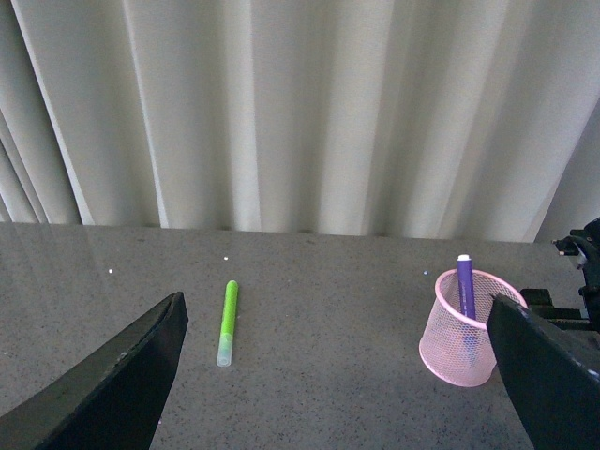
- tool tip to the purple pen along axis: 9.9 inches
- the purple pen L-R distance from jaws: 6.6 inches right
